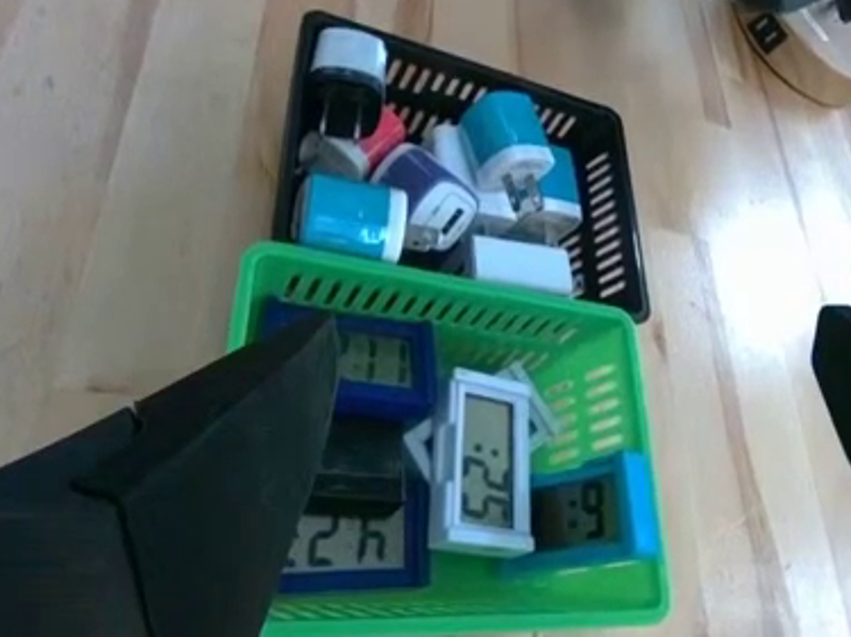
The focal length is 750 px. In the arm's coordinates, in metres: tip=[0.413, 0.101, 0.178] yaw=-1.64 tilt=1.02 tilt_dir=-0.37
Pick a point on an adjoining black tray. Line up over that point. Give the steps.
Adjoining black tray: pixel (586, 128)
Going straight down, the gripper lands at: (322, 551)
Gap right in the image: about 0.092 m
Gap up in the image: about 0.196 m
Image right, in the arm's axes = (cos(yaw), sin(yaw)) = (cos(-1.64), sin(-1.64)) = (-0.069, -0.998)
Image up, in the arm's axes = (-sin(yaw), cos(yaw)) = (0.998, -0.069)
Move = gap right * image right + gap up * image up = 0.092 * (-0.069, -0.998) + 0.196 * (0.998, -0.069) = (0.189, -0.105) m
New position = tip + move = (0.413, 0.101) + (0.189, -0.105) = (0.602, -0.004) m
Distance to move = sqrt(0.189^2 + (-0.105)^2) = 0.216 m
Lined up before the move (within 0.02 m)? 0.216 >= 0.02, so no
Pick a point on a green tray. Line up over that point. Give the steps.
Green tray: pixel (464, 311)
Going straight down, the gripper lands at: (322, 551)
Gap right in the image: about 0.033 m
Gap up in the image: about 0.082 m
Image right, in the arm's axes = (cos(yaw), sin(yaw)) = (cos(-1.64), sin(-1.64)) = (-0.069, -0.998)
Image up, in the arm's axes = (-sin(yaw), cos(yaw)) = (0.998, -0.069)
Move = gap right * image right + gap up * image up = 0.033 * (-0.069, -0.998) + 0.082 * (0.998, -0.069) = (0.080, -0.039) m
New position = tip + move = (0.413, 0.101) + (0.080, -0.039) = (0.493, 0.062) m
Distance to move = sqrt(0.080^2 + (-0.039)^2) = 0.089 m
Lined up before the move (within 0.02 m)? 0.089 >= 0.02, so no
